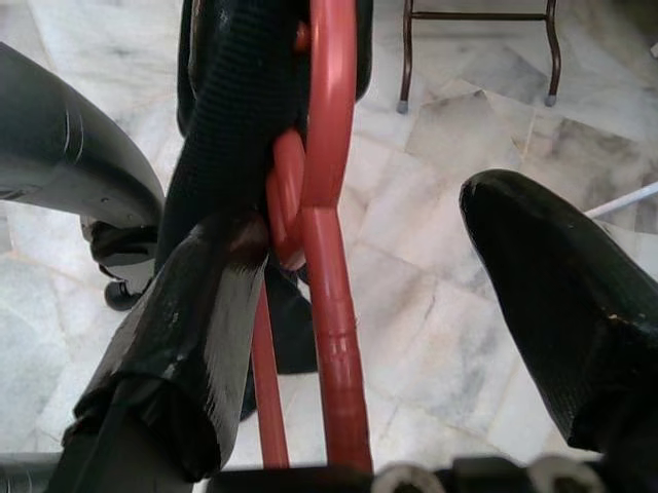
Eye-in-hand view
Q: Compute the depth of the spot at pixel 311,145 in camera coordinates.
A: The spot at pixel 311,145 sits 7.0 centimeters from the camera.
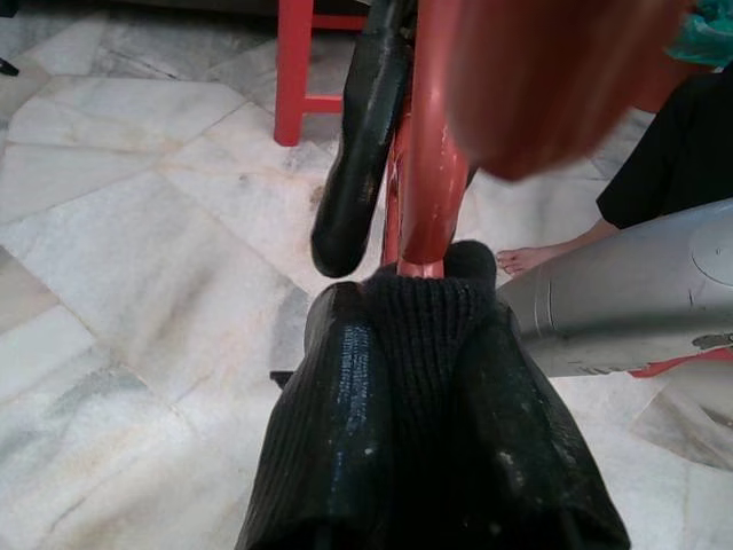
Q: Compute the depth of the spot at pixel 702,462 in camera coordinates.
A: The spot at pixel 702,462 sits 89.7 centimeters from the camera.
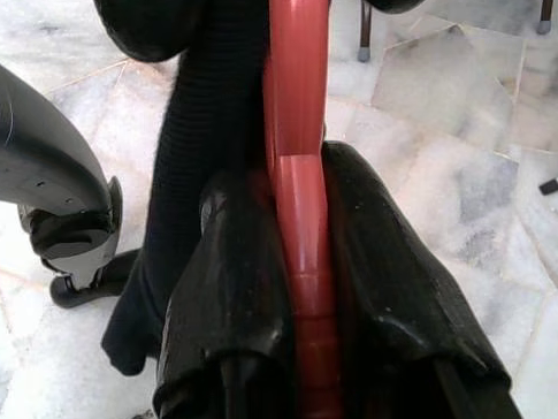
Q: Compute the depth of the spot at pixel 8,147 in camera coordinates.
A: The spot at pixel 8,147 sits 26.7 centimeters from the camera.
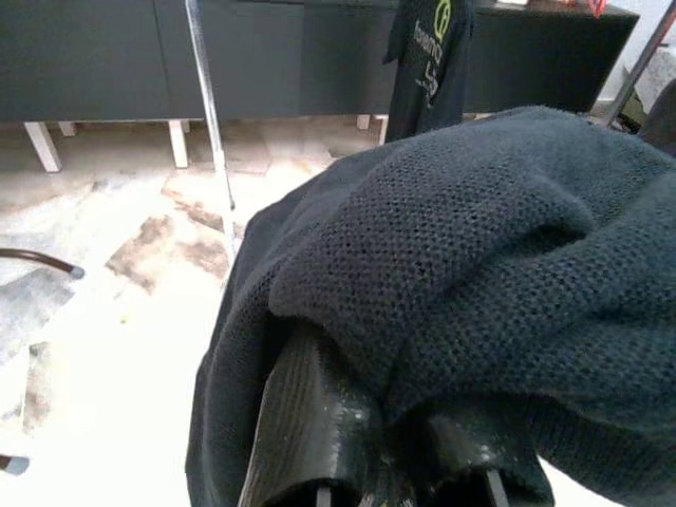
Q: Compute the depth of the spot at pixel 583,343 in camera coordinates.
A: The spot at pixel 583,343 sits 5.6 centimeters from the camera.
